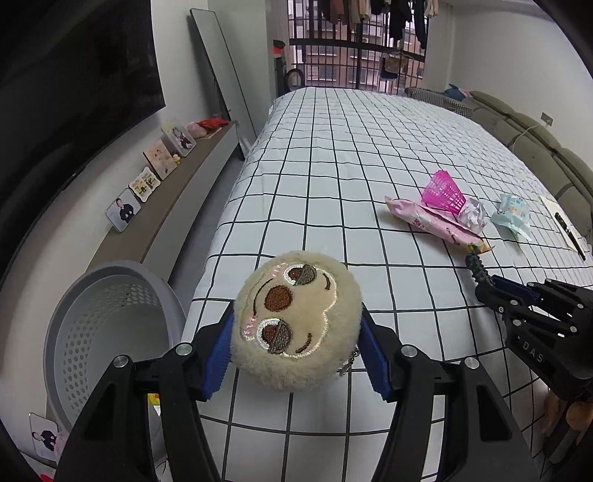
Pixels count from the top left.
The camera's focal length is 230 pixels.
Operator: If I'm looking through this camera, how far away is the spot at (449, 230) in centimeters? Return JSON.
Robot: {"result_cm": 18.8}
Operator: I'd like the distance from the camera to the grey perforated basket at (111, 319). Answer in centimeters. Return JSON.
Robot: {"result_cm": 26.8}
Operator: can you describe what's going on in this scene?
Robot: a gripper is holding a round, fluffy beige plush with a sleepy-looking face over a long table covered in a white cloth with a black grid. a second gripper is on the right, near a few small items including a pink mesh basket and some crinkly packaging. there's a tv and a low shelf on the left, a green sofa on the right, and clothes hanging by a barred window at the back.
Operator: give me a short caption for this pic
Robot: a robot gripper holds a fluffy plush face above a grid-patterned tablecloth in a living room.
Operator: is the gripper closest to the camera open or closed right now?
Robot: it's partly open, with its jaws closed around a fluffy plush.
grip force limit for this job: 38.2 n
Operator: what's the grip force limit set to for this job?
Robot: the grip force limit is 38.2 n.
